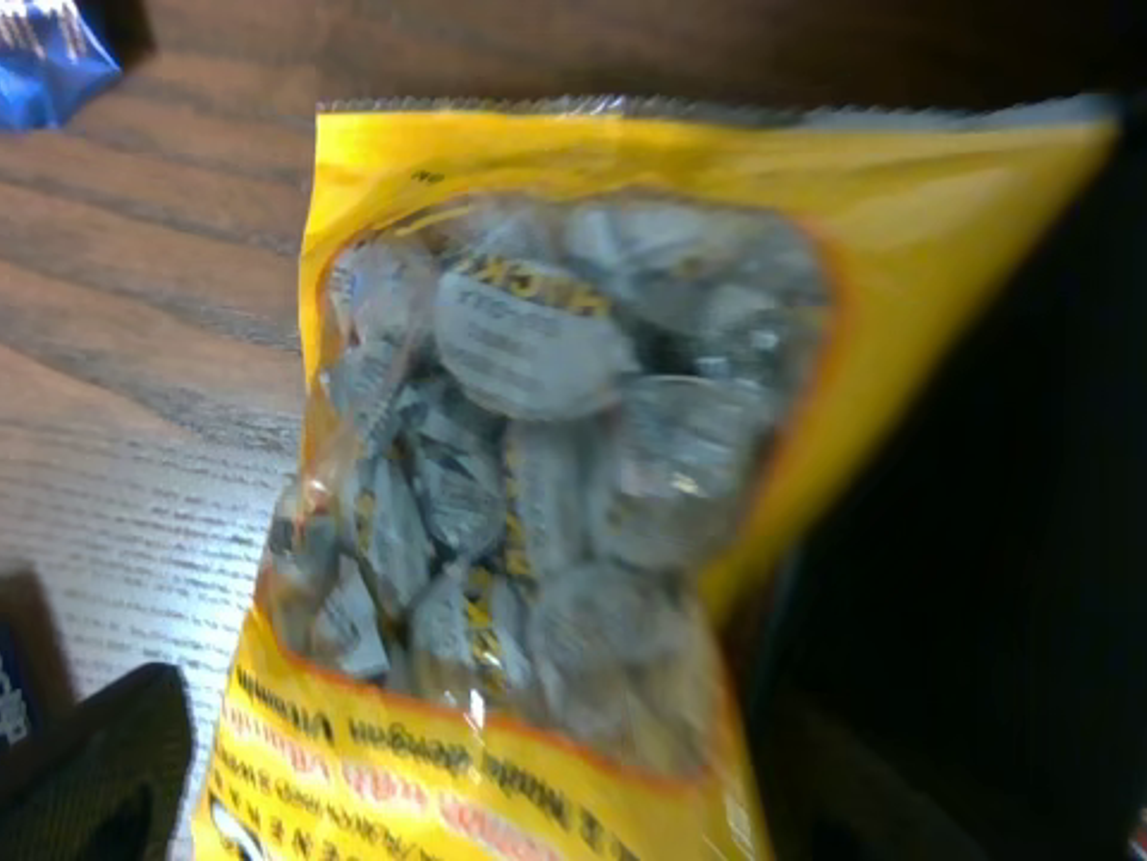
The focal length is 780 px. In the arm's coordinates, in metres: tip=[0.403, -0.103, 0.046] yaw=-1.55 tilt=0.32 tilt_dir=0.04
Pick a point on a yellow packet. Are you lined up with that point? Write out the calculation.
Yellow packet: at (641, 300)
Where the gripper would land: (467, 706)
Offset right in the image ≈ 0.020 m
Offset up in the image ≈ 0.050 m
Image right, in the arm's axes = (cos(yaw), sin(yaw)) = (cos(-1.55), sin(-1.55)) = (0.021, -1.000)
Image up, in the arm's axes = (-sin(yaw), cos(yaw)) = (1.000, 0.021)
Move = offset right * image right + offset up * image up = 0.020 * (0.021, -1.000) + 0.050 * (1.000, 0.021) = (0.050, -0.019) m
Goal = tip + move = (0.403, -0.103) + (0.050, -0.019) = (0.453, -0.122) m
Length of the move = sqrt(0.050^2 + (-0.019)^2) = 0.053 m
Lined up (within 0.02 m)? 0.053 >= 0.02, so no
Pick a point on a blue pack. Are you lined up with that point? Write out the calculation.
Blue pack: at (3, 60)
Where the gripper would land: (467, 706)
Offset right in the image ≈ -0.078 m
Offset up in the image ≈ 0.090 m
Image right, in the arm's axes = (cos(yaw), sin(yaw)) = (cos(-1.55), sin(-1.55)) = (0.021, -1.000)
Image up, in the arm's axes = (-sin(yaw), cos(yaw)) = (1.000, 0.021)
Move = offset right * image right + offset up * image up = -0.078 * (0.021, -1.000) + 0.090 * (1.000, 0.021) = (0.088, 0.080) m
Goal = tip + move = (0.403, -0.103) + (0.088, 0.080) = (0.491, -0.023) m
Length of the move = sqrt(0.088^2 + 0.080^2) = 0.119 m
Lined up (within 0.02 m)? 0.119 >= 0.02, so no
